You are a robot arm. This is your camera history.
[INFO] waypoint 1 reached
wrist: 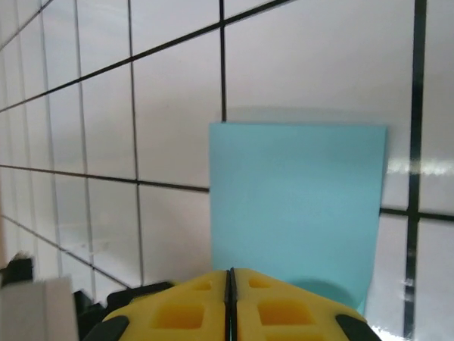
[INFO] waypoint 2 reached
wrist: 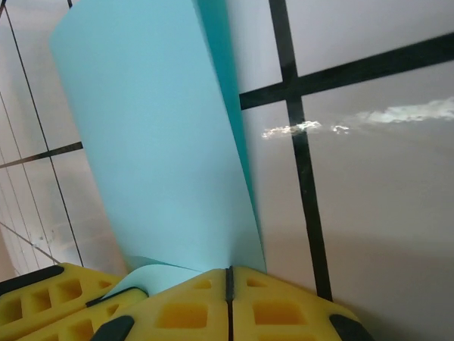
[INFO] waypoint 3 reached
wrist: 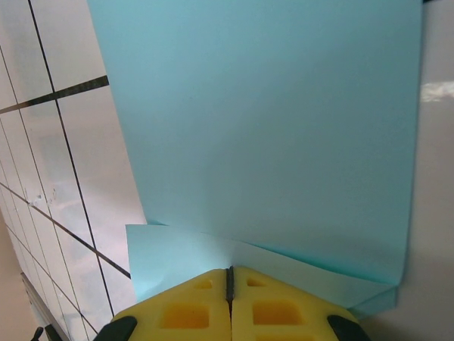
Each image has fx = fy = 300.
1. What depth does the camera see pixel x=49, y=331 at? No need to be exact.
around 472 mm
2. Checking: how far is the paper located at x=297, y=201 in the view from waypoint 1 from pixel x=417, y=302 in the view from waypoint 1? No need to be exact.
around 65 mm
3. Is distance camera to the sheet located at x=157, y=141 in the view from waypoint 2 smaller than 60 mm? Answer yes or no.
no
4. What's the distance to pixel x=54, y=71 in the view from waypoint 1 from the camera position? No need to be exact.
around 352 mm
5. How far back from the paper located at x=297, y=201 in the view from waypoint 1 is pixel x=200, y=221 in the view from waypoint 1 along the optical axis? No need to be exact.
around 49 mm
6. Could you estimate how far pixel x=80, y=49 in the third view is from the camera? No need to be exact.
around 131 mm
